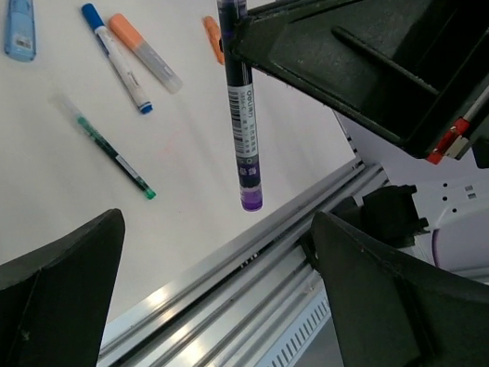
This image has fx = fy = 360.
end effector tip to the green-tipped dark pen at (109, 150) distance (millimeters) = 260
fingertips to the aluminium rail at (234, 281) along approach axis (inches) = 4.0
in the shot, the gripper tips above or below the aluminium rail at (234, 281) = above
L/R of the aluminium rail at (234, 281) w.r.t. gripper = right
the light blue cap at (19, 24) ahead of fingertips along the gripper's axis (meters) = 0.254
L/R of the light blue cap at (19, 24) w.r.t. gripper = left
